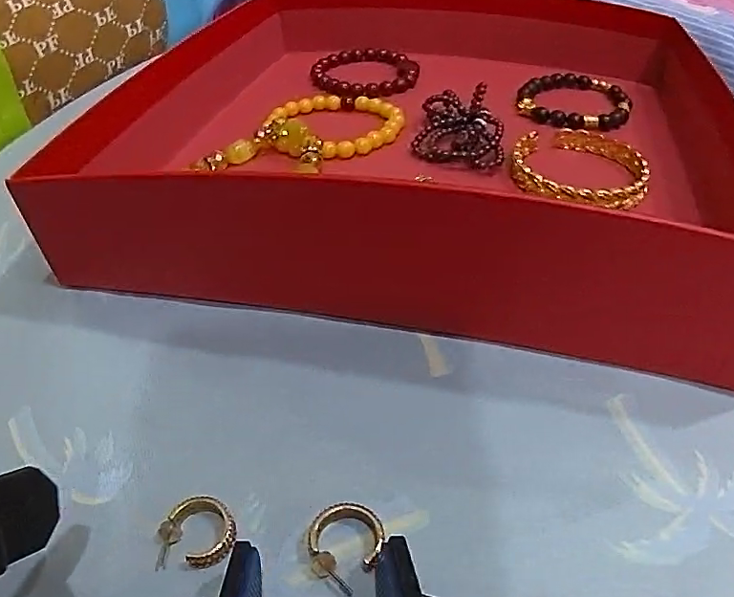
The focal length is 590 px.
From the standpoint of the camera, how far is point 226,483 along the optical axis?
13.8cm

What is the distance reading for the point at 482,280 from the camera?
0.150 metres

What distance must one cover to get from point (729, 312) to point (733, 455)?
3.8 cm

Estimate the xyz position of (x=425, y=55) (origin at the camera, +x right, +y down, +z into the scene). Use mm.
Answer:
(37, -148, 338)

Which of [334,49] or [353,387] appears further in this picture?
[334,49]

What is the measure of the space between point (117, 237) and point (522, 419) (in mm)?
131

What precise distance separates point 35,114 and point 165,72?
15.4 cm

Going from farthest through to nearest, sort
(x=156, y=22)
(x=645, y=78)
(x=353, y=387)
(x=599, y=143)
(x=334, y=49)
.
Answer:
(x=156, y=22)
(x=334, y=49)
(x=645, y=78)
(x=599, y=143)
(x=353, y=387)

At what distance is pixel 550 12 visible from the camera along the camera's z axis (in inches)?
11.93

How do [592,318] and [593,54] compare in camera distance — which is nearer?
[592,318]

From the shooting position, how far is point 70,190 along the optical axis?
164 mm

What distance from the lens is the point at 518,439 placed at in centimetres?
14.2

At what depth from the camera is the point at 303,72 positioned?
333 millimetres

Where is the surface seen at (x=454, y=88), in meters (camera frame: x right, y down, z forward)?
(0.047, -0.113, 0.302)

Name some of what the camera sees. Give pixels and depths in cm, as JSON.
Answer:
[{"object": "cuff", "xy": [580, 166], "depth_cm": 23.7}]

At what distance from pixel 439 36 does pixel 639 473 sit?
283 mm

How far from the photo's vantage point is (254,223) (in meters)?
0.157

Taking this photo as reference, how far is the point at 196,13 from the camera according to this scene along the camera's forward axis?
0.444 meters
